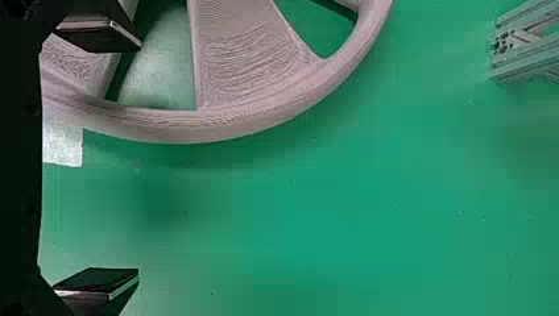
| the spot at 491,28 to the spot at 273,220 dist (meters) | 0.272 |
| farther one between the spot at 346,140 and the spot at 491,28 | spot at 491,28 |
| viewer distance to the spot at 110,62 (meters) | 0.170 |
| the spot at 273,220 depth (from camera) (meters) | 0.202 |
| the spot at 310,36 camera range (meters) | 0.214 |
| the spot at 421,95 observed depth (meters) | 0.241 |
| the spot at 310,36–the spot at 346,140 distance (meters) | 0.083 |
